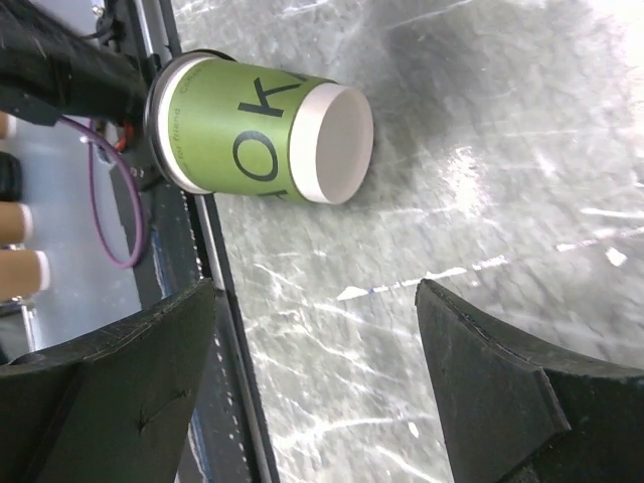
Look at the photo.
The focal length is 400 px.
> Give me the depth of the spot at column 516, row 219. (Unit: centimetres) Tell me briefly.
The spot at column 516, row 219 appears at a camera distance of 18.9 centimetres.
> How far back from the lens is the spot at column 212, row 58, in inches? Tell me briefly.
The spot at column 212, row 58 has a depth from the camera of 9.1 inches.
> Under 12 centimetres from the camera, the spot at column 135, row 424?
yes
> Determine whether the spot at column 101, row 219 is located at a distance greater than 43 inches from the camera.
no
